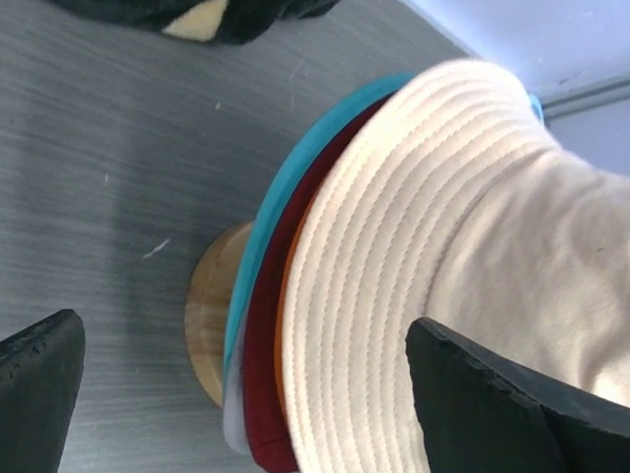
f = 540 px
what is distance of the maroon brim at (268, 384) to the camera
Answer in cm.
24.9
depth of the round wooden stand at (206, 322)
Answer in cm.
35.0
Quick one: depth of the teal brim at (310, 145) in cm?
25.0
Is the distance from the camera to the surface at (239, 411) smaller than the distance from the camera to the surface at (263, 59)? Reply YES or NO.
YES.
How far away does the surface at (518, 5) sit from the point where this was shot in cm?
67.6
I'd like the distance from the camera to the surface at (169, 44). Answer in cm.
37.9
